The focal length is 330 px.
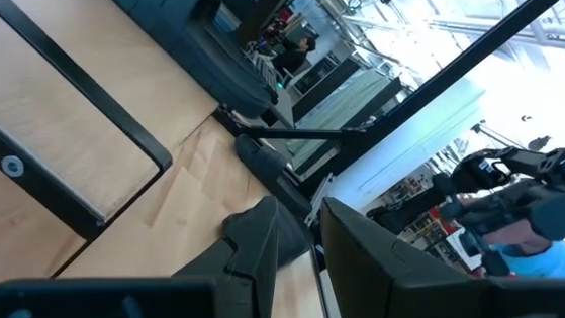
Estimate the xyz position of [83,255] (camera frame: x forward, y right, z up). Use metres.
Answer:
(0.270, -0.169, -0.082)

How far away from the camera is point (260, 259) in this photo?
64mm

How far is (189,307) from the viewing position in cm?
3.5

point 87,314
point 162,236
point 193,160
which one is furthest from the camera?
point 193,160

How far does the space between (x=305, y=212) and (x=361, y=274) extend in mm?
655

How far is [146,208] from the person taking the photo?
0.371m

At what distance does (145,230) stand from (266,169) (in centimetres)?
39.0

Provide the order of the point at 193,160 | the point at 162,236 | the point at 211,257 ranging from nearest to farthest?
the point at 211,257 < the point at 162,236 < the point at 193,160

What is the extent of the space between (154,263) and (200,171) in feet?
0.729

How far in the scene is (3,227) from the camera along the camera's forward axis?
216mm

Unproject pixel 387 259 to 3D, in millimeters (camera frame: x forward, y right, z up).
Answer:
(66, 21, -20)

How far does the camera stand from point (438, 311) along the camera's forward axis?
47 mm

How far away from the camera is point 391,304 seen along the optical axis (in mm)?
59

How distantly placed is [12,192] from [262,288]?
10.79 inches

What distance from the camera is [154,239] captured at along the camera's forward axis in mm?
350

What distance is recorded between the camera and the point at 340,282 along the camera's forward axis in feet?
0.279

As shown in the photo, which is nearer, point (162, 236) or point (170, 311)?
point (170, 311)

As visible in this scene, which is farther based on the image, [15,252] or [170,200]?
[170,200]

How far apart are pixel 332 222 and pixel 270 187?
629 millimetres

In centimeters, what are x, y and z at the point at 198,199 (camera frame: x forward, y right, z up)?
(47.2, -12.2, -5.9)

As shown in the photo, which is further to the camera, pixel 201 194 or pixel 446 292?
pixel 201 194

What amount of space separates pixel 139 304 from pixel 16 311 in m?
0.014

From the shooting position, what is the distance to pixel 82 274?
257 millimetres
